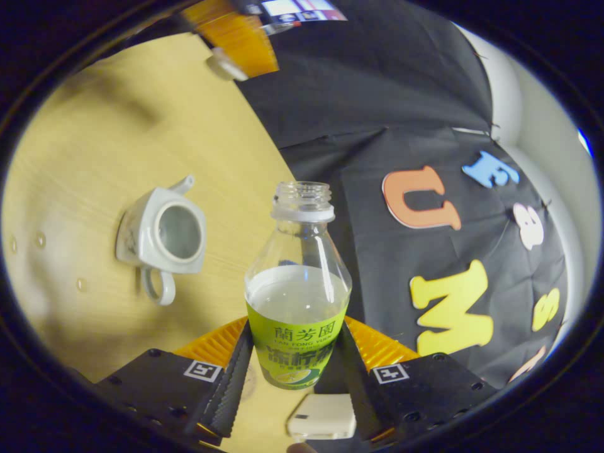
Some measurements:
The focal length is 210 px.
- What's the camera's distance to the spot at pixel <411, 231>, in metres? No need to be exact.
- Looks like 0.63 metres.
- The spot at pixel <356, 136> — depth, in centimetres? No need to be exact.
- Depth: 80 centimetres.
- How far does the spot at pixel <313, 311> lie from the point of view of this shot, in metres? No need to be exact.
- Maybe 0.09 metres.
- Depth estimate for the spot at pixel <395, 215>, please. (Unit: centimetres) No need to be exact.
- 67 centimetres from the camera.
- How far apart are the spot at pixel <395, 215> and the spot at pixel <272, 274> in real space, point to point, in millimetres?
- Roughly 672 millimetres.
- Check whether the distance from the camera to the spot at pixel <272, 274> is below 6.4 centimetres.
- no
